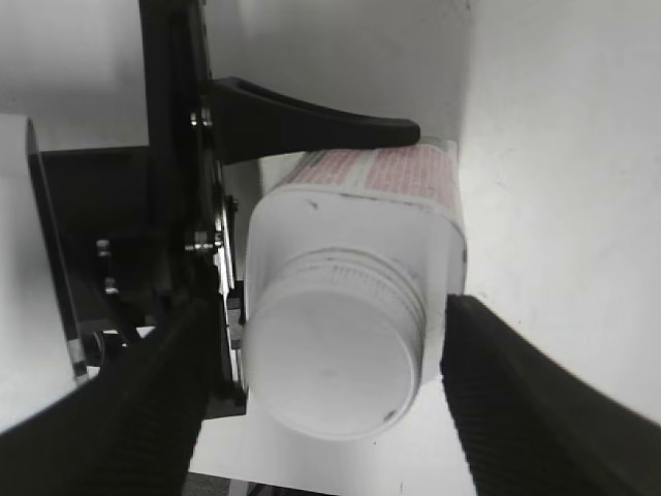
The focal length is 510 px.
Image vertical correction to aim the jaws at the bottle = up
